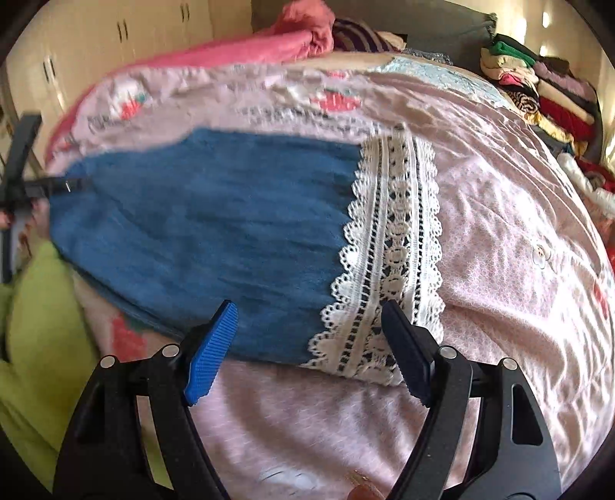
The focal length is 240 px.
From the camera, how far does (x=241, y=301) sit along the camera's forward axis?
0.135 m

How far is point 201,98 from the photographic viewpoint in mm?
403

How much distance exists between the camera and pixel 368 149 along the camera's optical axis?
202 millimetres

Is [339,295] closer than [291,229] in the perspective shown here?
Yes

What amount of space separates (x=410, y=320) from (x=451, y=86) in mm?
875

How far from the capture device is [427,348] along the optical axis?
7.1 centimetres

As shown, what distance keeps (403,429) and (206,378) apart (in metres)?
0.099

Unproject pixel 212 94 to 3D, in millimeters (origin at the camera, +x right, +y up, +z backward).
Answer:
(-203, 324, -406)

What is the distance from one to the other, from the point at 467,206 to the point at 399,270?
0.336ft

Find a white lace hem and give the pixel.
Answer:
[391,250]

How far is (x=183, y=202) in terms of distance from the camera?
0.589 ft

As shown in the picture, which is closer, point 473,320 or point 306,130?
point 473,320

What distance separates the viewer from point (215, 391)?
108 millimetres

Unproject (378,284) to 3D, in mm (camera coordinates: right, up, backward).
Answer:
(39, -22, -126)

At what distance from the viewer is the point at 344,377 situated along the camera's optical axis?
0.361ft

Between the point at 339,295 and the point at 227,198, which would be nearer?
the point at 339,295

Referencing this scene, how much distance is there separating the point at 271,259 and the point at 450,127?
0.294 meters

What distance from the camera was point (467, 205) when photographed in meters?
0.165

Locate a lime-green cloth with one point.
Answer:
(39, 327)
